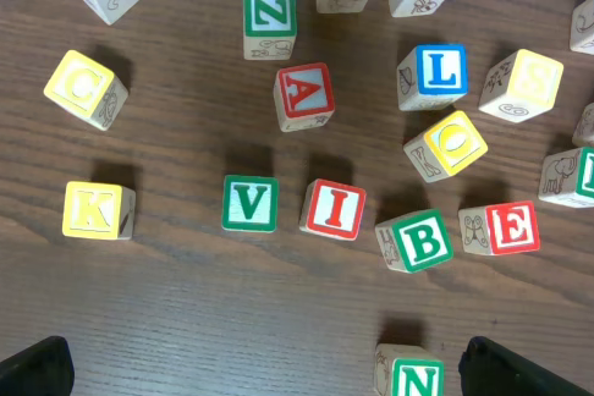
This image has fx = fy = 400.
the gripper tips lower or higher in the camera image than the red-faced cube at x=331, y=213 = lower
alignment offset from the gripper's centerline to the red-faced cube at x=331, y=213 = right by 3.9 cm; down by 2.3 cm
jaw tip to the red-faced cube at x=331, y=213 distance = 14.0 cm
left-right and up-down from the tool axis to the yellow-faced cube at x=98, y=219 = left by 8.9 cm; down by 2.2 cm
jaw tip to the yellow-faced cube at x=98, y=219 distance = 15.4 cm
